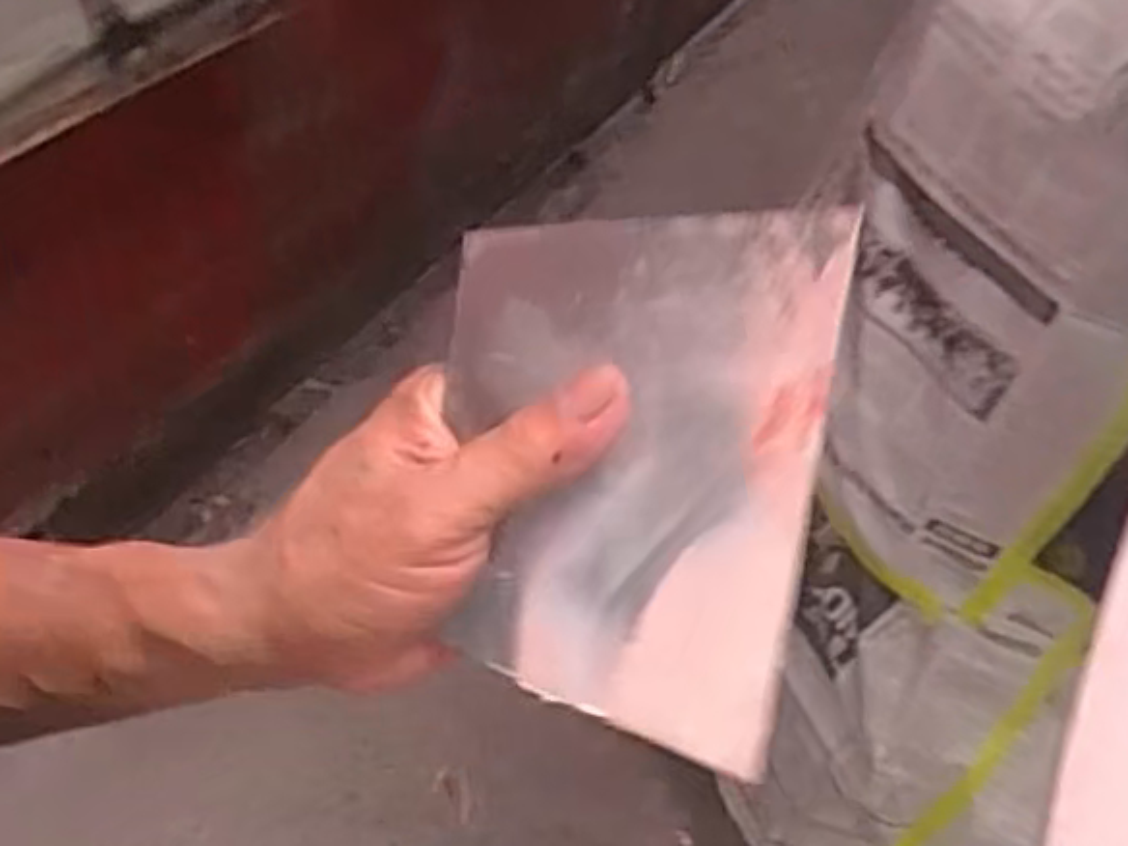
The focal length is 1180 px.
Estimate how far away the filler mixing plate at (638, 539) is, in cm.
30.7
